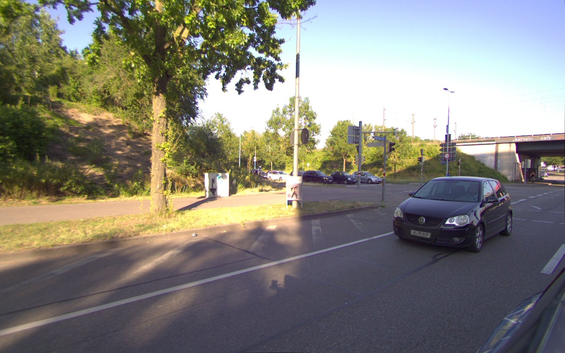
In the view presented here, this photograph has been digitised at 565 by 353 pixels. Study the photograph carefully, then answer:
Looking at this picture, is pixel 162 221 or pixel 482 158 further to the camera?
pixel 482 158

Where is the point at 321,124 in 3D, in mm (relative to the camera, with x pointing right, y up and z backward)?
(4832, 5351, -33295)

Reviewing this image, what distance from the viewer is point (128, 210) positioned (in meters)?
9.12

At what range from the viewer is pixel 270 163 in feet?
250

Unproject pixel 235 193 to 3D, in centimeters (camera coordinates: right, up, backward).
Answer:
(-241, -107, -1627)

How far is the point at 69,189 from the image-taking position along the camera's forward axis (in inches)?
456

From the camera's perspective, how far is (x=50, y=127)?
15100 mm

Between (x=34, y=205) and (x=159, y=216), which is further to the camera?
(x=34, y=205)

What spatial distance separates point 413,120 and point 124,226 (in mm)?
74965

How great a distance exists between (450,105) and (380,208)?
83.9 ft

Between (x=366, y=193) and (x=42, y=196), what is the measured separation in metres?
17.2

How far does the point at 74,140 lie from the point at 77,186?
415cm

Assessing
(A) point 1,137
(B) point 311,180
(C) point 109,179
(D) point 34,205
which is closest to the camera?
(D) point 34,205

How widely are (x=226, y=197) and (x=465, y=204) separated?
9.97 metres

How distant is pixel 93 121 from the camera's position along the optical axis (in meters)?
18.0

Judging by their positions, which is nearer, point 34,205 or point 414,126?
point 34,205

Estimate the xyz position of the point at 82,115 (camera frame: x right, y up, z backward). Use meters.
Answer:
(-12.08, 3.43, -18.03)

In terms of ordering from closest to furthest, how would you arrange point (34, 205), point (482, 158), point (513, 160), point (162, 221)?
point (162, 221)
point (34, 205)
point (513, 160)
point (482, 158)

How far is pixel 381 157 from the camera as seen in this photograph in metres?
59.4

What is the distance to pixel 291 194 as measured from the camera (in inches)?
444

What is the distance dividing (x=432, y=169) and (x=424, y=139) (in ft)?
35.9

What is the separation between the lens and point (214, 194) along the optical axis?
13755mm

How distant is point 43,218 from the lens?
767cm
